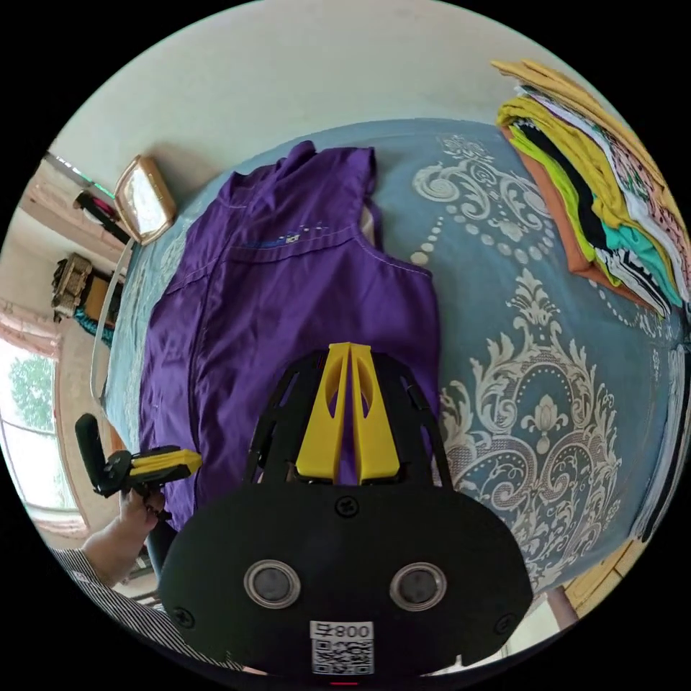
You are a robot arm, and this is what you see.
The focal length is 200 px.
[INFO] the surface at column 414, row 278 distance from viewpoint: 176 millimetres
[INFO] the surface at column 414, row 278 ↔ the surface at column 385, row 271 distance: 30 millimetres
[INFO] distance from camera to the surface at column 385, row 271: 187 millimetres
